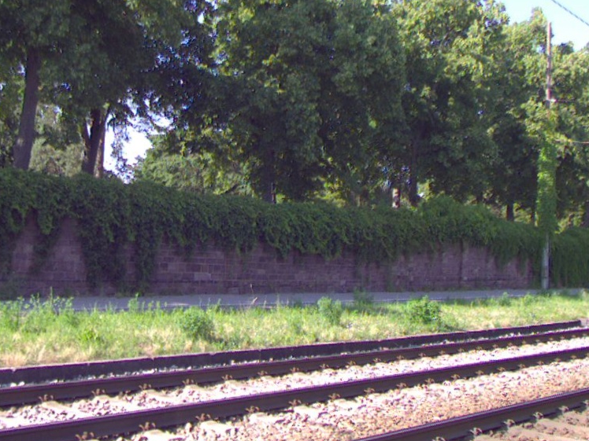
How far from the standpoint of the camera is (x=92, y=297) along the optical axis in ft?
58.5

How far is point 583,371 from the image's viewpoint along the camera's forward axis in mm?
11936

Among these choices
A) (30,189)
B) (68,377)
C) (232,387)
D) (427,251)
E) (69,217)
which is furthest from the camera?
(427,251)

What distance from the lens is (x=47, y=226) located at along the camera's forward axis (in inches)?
671

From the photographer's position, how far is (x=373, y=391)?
28.7ft

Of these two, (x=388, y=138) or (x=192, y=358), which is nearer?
(x=192, y=358)

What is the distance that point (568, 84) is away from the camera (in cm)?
5077

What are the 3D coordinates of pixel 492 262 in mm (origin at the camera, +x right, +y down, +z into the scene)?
(8338, 1835, 36717)

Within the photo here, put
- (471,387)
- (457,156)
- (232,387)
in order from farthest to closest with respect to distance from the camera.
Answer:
(457,156) → (471,387) → (232,387)

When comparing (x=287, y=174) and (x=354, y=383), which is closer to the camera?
(x=354, y=383)

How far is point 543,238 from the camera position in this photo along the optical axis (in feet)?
133

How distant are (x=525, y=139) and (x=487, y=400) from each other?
140ft

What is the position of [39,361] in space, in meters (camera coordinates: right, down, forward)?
(-2.79, 1.49, 8.23)

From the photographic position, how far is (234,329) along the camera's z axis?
11585 mm

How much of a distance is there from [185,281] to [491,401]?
13027 millimetres

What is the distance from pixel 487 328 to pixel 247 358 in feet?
23.6

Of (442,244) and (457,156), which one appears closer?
(442,244)

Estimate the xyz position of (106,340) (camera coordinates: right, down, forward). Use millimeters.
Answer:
(-2366, 1472, 9659)

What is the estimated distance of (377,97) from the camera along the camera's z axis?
3200 cm

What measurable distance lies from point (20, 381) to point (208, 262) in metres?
14.1

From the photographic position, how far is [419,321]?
15.5m

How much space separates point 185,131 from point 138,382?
25.8 meters

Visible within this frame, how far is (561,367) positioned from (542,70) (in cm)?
3935
